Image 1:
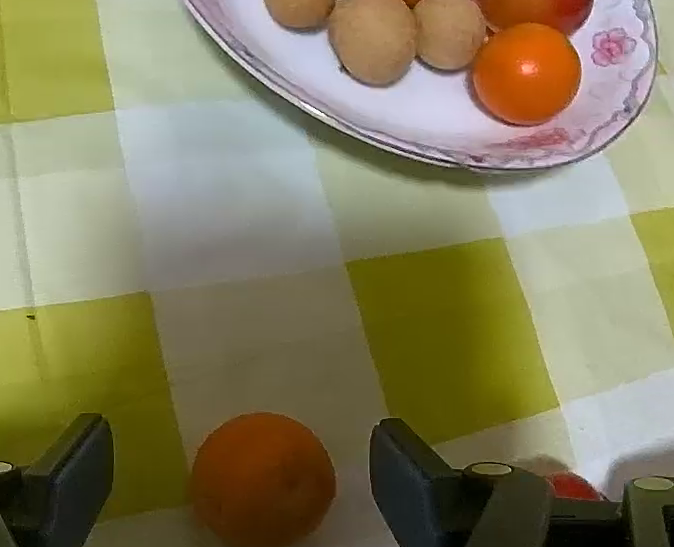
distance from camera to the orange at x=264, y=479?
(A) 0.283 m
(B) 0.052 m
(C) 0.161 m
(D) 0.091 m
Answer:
(C)
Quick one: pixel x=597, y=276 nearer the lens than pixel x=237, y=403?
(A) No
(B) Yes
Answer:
(A)
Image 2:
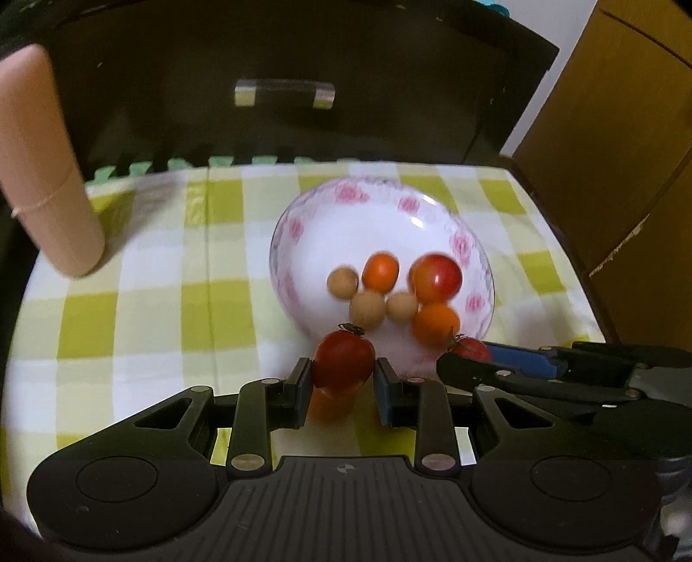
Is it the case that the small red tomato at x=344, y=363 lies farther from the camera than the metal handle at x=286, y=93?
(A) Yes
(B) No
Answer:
(B)
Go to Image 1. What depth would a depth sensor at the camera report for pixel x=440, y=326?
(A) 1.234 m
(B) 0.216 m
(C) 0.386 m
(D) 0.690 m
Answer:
(B)
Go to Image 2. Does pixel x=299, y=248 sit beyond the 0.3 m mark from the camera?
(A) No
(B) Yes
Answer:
(A)
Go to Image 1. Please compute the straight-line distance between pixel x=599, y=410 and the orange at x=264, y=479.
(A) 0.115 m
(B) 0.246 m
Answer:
(A)
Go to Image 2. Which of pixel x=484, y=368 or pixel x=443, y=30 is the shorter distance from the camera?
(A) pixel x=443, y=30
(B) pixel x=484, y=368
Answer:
(B)
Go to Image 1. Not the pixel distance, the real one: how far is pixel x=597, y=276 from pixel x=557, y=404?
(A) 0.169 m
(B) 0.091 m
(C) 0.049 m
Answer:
(C)
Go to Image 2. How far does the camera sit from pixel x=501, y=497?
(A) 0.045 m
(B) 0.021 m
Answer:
(A)
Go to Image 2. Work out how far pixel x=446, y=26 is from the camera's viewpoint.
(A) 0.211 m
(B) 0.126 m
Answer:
(A)
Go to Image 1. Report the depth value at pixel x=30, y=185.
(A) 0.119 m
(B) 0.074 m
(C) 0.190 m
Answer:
(C)
